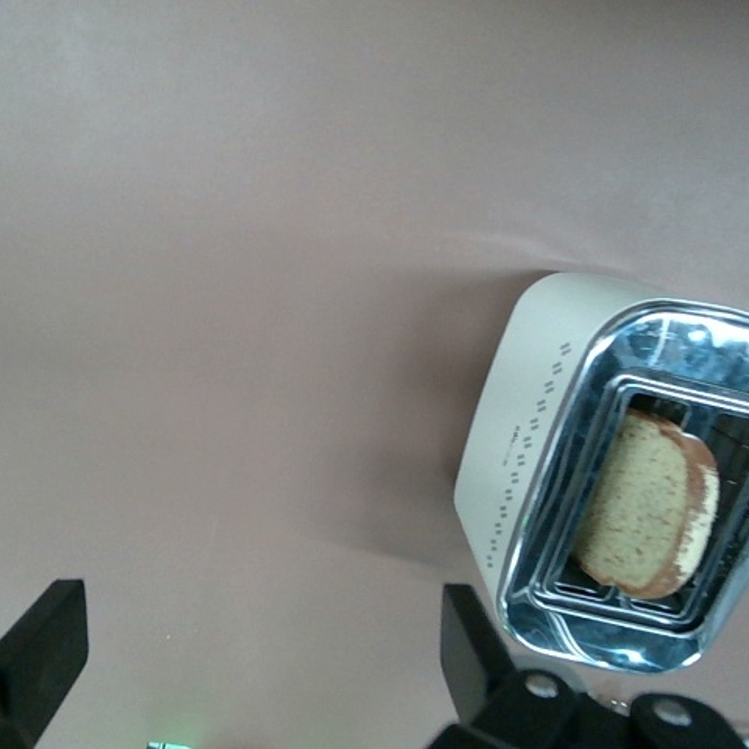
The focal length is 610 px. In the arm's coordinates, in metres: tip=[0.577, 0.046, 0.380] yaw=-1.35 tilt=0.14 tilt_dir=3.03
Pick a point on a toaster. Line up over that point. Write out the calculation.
Toaster: at (595, 347)
Where the gripper would land: (313, 337)
Offset right in the image ≈ 0.170 m
Offset up in the image ≈ 0.026 m
Image right, in the arm's axes = (cos(yaw), sin(yaw)) = (cos(-1.35), sin(-1.35)) = (0.219, -0.976)
Image up, in the arm's axes = (-sin(yaw), cos(yaw)) = (0.976, 0.219)
Move = offset right × image right + offset up × image up = 0.170 × (0.219, -0.976) + 0.026 × (0.976, 0.219) = (0.063, -0.160) m
Target = tip + move = (0.577, 0.046) + (0.063, -0.160) = (0.640, -0.114) m
Distance to move = √(0.063² + (-0.160)²) = 0.172 m
Lined up to begin with (within 0.02 m)? 0.172 ≥ 0.02, so no
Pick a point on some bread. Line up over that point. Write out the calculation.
Bread: at (646, 521)
Where the gripper would land: (313, 337)
Offset right in the image ≈ 0.202 m
Offset up in the image ≈ -0.074 m
Image right, in the arm's axes = (cos(yaw), sin(yaw)) = (cos(-1.35), sin(-1.35)) = (0.219, -0.976)
Image up, in the arm's axes = (-sin(yaw), cos(yaw)) = (0.976, 0.219)
Move = offset right × image right + offset up × image up = 0.202 × (0.219, -0.976) + (-0.074) × (0.976, 0.219) = (-0.028, -0.213) m
Target = tip + move = (0.577, 0.046) + (-0.028, -0.213) = (0.549, -0.167) m
Distance to move = √((-0.028)² + (-0.213)²) = 0.215 m
Lined up to begin with (within 0.02 m)? 0.215 ≥ 0.02, so no
